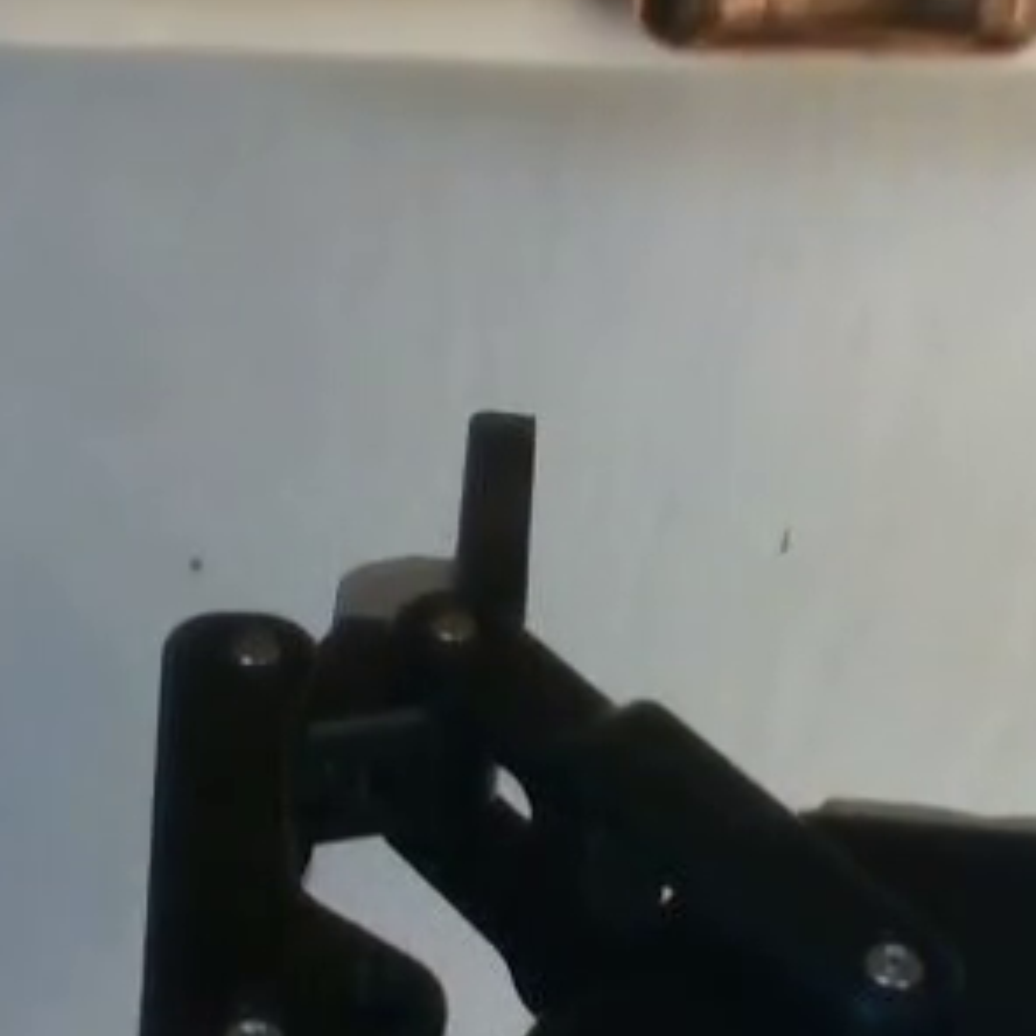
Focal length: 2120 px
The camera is 39.4 cm above the table.
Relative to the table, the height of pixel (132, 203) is 0.0 cm.
